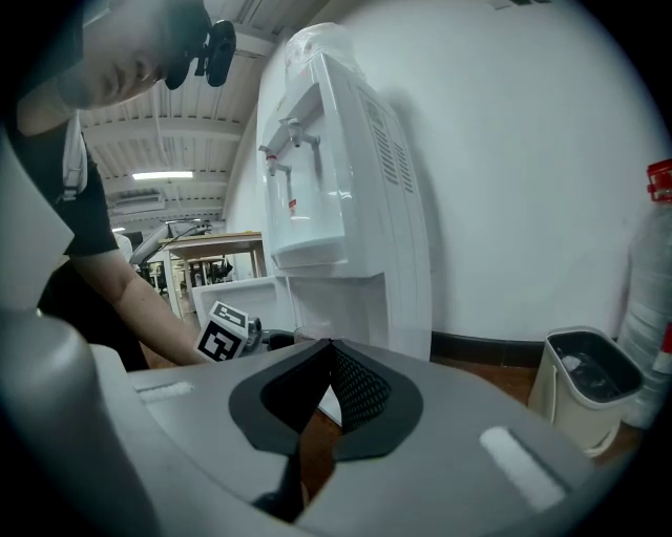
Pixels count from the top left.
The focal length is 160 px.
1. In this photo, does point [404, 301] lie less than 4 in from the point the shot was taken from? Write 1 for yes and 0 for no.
0
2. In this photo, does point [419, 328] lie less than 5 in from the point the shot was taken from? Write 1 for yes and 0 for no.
0
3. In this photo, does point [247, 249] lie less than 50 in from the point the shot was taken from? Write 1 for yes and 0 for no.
0
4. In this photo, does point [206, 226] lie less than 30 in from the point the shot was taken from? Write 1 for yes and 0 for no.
0
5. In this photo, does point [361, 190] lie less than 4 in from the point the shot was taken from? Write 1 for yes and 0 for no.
0
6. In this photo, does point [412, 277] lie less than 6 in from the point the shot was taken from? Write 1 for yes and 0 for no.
0
